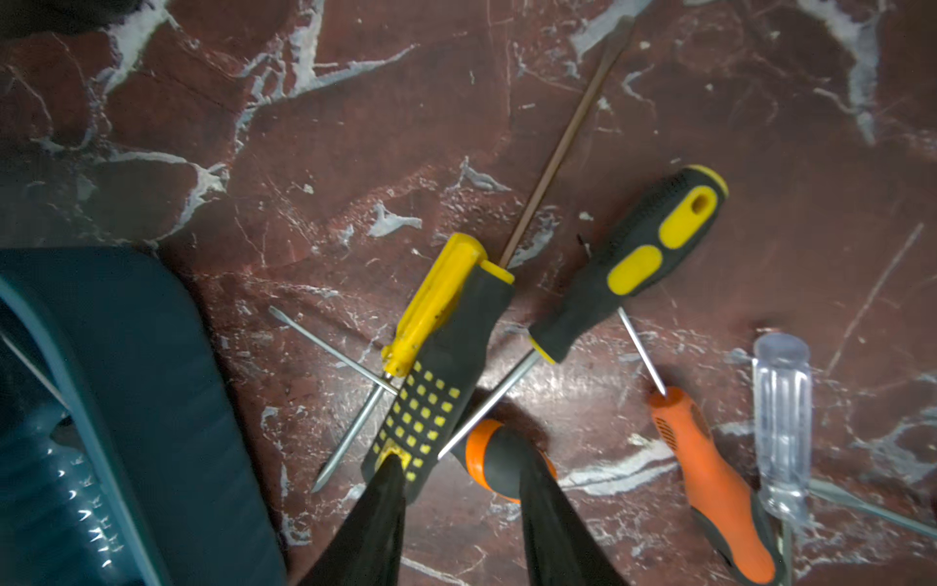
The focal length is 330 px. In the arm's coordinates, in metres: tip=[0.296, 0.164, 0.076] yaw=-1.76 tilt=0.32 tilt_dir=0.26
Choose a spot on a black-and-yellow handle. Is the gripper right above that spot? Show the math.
Black-and-yellow handle: at (662, 230)
Going straight down, the gripper lands at: (477, 397)
Gap right in the image ≈ 0.062 m
Gap up in the image ≈ 0.066 m
Image right, in the arm's axes = (cos(yaw), sin(yaw)) = (cos(-1.76), sin(-1.76)) = (-0.188, -0.982)
Image up, in the arm's axes = (-sin(yaw), cos(yaw)) = (0.982, -0.188)
Move = gap right * image right + gap up * image up = 0.062 * (-0.188, -0.982) + 0.066 * (0.982, -0.188) = (0.053, -0.073) m
New position = tip + move = (0.296, 0.164) + (0.053, -0.073) = (0.349, 0.091) m
Length of the move = sqrt(0.053^2 + (-0.073)^2) = 0.090 m
Lined up (within 0.02 m)? 0.090 >= 0.02, so no
